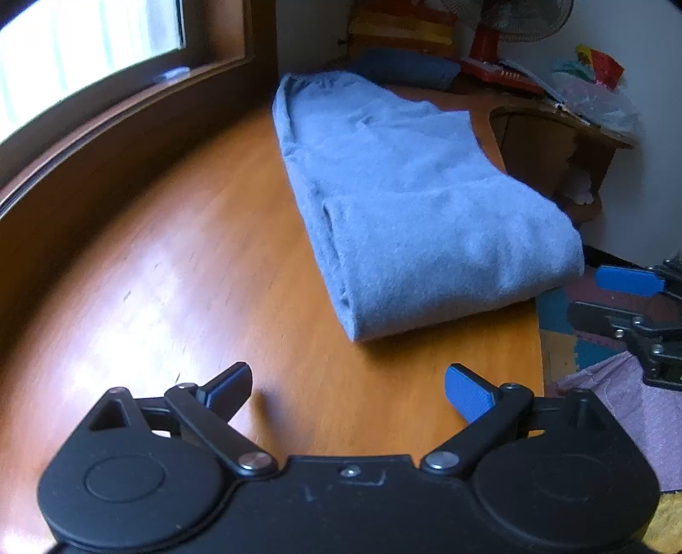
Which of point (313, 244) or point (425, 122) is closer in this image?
point (313, 244)

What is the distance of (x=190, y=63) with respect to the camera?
0.410m

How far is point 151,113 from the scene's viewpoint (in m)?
0.302

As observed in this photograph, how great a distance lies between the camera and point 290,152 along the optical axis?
30.5 centimetres

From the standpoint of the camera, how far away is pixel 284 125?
332mm

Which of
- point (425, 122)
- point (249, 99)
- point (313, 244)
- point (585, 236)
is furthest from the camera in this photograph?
point (585, 236)

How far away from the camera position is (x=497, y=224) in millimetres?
178

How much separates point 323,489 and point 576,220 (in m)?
1.317

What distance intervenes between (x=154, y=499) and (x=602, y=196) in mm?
1624

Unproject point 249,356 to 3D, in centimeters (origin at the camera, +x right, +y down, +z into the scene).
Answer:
(-5.6, 3.0, 17.7)

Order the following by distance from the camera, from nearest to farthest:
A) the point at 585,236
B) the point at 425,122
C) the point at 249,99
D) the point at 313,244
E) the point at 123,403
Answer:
the point at 123,403 → the point at 313,244 → the point at 425,122 → the point at 249,99 → the point at 585,236

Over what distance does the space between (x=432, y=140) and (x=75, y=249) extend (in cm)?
40.4

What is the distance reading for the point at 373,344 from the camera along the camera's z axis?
183 mm

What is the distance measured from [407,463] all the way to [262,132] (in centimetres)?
44.0

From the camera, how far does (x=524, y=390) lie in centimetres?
9.1

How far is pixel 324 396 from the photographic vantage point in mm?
163

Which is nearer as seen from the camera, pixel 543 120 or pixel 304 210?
pixel 304 210

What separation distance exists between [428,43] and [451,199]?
3.424ft

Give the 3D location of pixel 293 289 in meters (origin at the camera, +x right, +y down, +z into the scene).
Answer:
(-0.035, -0.010, 0.208)

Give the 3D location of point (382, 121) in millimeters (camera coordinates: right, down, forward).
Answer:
(45, -225, 350)

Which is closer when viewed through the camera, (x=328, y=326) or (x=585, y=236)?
(x=328, y=326)

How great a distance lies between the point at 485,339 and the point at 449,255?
2.36 inches

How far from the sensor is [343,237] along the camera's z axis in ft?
0.536
